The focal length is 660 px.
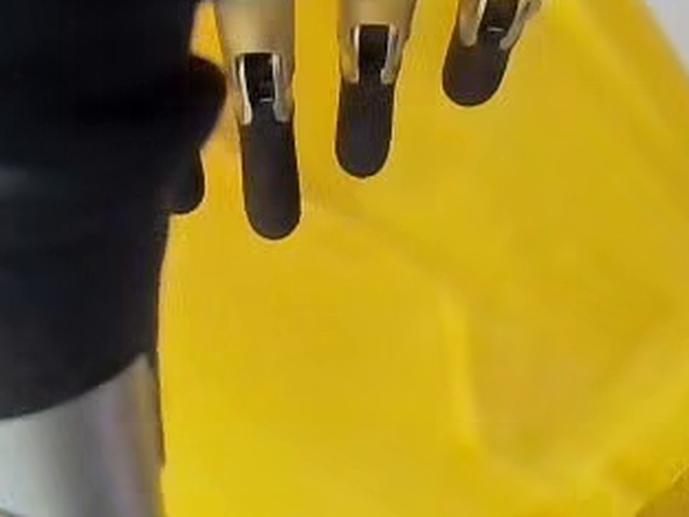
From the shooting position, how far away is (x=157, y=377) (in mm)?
80

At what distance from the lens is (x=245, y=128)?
15.3 cm

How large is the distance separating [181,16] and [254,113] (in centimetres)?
9.1

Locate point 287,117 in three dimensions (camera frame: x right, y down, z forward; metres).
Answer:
(-0.014, -0.033, 0.154)

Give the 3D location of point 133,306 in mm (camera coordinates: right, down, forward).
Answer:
(-22, 5, 66)

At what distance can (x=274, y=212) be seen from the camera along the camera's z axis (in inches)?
6.85

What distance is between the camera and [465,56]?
15.0 cm

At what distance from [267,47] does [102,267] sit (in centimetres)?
9.2

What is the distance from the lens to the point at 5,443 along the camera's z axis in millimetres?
62

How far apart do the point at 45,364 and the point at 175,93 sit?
0.092ft

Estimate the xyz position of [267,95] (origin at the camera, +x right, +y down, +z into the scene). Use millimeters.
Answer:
(-17, -36, 146)

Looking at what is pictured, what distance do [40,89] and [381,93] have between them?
118 millimetres

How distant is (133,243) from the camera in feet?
0.20

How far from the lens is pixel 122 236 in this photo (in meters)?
0.06

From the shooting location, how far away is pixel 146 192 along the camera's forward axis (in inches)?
2.36

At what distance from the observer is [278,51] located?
141 millimetres
